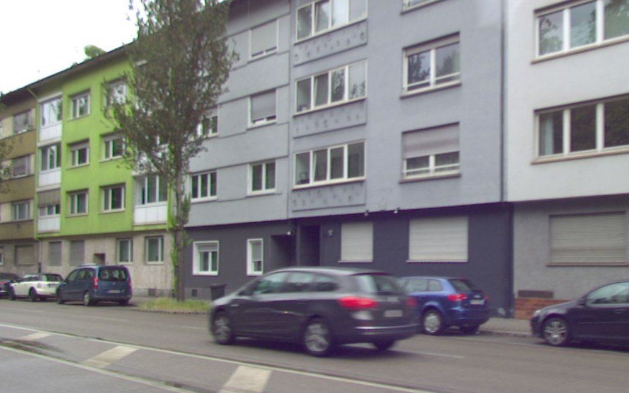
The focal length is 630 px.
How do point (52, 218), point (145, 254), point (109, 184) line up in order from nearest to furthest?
point (145, 254)
point (109, 184)
point (52, 218)

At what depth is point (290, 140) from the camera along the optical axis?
26.3 meters

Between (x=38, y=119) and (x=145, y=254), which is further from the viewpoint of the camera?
(x=38, y=119)

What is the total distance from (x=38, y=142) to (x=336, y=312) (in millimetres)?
39025

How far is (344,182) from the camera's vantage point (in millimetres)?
23651

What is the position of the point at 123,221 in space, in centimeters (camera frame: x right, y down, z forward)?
(-1005, 136, 3559)

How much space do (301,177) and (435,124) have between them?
727 centimetres

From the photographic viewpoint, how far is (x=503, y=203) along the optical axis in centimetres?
1856

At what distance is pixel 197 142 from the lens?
103 feet

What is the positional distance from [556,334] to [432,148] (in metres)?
9.63

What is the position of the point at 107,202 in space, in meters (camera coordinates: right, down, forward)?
(-11.72, 0.42, 38.35)

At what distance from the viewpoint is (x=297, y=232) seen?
25.9m

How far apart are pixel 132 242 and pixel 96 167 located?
5.43 m

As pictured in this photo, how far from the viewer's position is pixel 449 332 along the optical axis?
9.27 m

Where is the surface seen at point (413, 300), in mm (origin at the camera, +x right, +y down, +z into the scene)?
(1456, 1484, 9094)

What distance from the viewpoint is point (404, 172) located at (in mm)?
21693

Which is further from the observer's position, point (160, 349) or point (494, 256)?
point (494, 256)

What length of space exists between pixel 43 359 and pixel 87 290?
19.8 m

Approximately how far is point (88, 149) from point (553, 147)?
97.4 feet

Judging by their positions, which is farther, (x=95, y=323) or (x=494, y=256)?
(x=494, y=256)

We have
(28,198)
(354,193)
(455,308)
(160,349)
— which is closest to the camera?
(455,308)

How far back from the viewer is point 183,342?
39.1 ft

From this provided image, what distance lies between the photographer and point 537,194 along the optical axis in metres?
17.6
